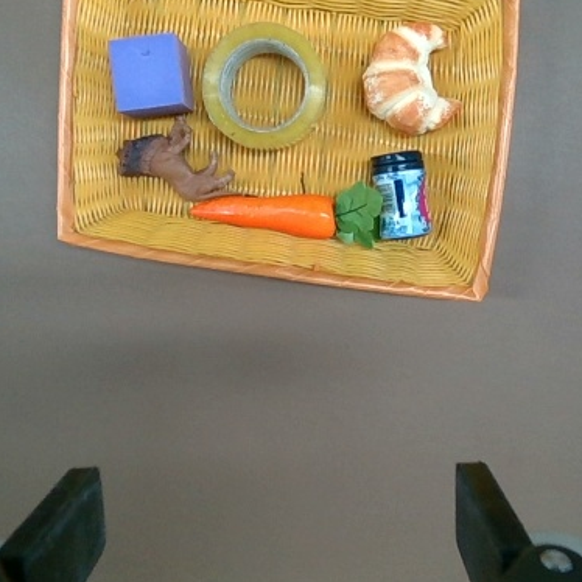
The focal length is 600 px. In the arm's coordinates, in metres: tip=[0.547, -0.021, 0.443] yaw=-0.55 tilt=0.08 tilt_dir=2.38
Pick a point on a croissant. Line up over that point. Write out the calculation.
Croissant: pixel (402, 97)
Going straight down, the gripper lands at: (337, 277)
Error right in the picture ≈ 0.058 m
Error up in the picture ≈ 0.162 m
Picture right, in the arm's axes = (cos(yaw), sin(yaw)) = (cos(-0.55), sin(-0.55)) = (0.853, -0.523)
Picture up, in the arm's axes = (-sin(yaw), cos(yaw)) = (0.523, 0.853)
Move = error right × picture right + error up × picture up = 0.058 × (0.853, -0.523) + 0.162 × (0.523, 0.853) = (0.134, 0.108) m
Goal = tip + move = (0.547, -0.021) + (0.134, 0.108) = (0.681, 0.087) m
Length of the move = √(0.134² + 0.108²) = 0.172 m
Already lined up (within 0.02 m)? 0.172 ≥ 0.02, so no
